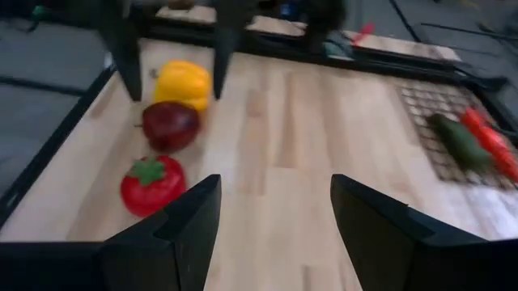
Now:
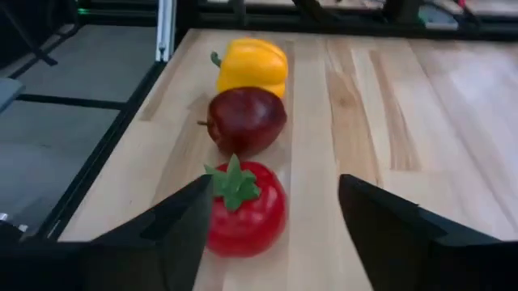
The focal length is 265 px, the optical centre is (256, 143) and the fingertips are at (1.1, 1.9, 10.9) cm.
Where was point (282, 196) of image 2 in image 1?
[184, 180]
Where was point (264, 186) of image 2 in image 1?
[170, 172]
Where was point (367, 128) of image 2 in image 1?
[266, 135]
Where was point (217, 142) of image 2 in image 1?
[148, 140]
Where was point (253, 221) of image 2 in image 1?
[158, 194]
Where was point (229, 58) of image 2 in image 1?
[163, 77]
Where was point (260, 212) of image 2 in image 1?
[164, 189]
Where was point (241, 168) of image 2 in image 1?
[156, 160]
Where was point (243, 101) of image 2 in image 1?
[167, 114]
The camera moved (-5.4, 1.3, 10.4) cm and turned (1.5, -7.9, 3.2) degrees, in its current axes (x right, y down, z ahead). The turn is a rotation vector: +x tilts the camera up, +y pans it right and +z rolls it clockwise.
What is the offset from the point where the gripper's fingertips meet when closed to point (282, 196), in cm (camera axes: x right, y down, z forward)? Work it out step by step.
Match in image 1: (184, 180)
Lens distortion: small
With the camera's turn undone = (184, 180) rotated by (-1.5, 7.9, -3.2) degrees = (224, 189)
Disparity in x = 224 - 282 = -58 px
Pixels from centre = 224 - 256 = -32 px
Depth = (focal length · move right - pixels from centre · move ahead) / disparity = (265 · (-5.4) - (-32) · 10.4) / (-58) = (-1431 - (-332.8)) / (-58) = -1098.2 / (-58) = 18.9 cm
Right of the camera = (x - centre x) · depth / focal length = (282 - 256) · 18.9 / 265 = 1.9 cm
Down from the camera = (y - centre y) · depth / focal length = (196 - 143) · 18.9 / 265 = 3.8 cm
From the fingertips = (right, down, depth) - fingertips = (1.9, 3.8, 18.9) - (1.1, 1.9, 10.9) = (0.8, 1.9, 8.0) cm
Between the fingers? no
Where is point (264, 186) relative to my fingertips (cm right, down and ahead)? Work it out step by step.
Match in image 1: (170, 172)
Lens distortion: small
With the camera's turn undone = (170, 172) rotated by (-1.5, 7.9, -3.2) degrees = (211, 182)
Disparity in x = 211 - 264 = -53 px
Pixels from centre = 211 - 256 = -45 px
Depth = (focal length · move right - pixels from centre · move ahead) / disparity = (265 · (-5.4) - (-45) · 10.4) / (-53) = (-1431 - (-468)) / (-53) = -963 / (-53) = 18.2 cm
Right of the camera = (x - centre x) · depth / focal length = (264 - 256) · 18.2 / 265 = 0.5 cm
Down from the camera = (y - centre y) · depth / focal length = (186 - 143) · 18.2 / 265 = 3.0 cm
From the fingertips = (right, down, depth) - fingertips = (0.5, 3.0, 18.2) - (1.1, 1.9, 10.9) = (-0.6, 1.1, 7.3) cm
Between the fingers? no
